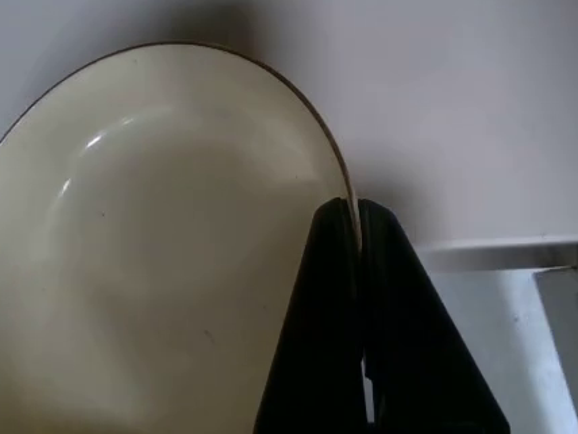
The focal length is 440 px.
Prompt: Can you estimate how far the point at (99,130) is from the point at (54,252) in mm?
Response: about 52 millimetres

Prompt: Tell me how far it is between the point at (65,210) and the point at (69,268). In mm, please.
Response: about 24 millimetres

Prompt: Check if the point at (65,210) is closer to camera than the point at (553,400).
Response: yes

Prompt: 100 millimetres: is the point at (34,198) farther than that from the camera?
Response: yes

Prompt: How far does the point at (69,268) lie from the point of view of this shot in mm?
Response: about 181 millimetres

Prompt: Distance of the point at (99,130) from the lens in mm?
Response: about 184 millimetres

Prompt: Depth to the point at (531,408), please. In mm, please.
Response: about 512 millimetres

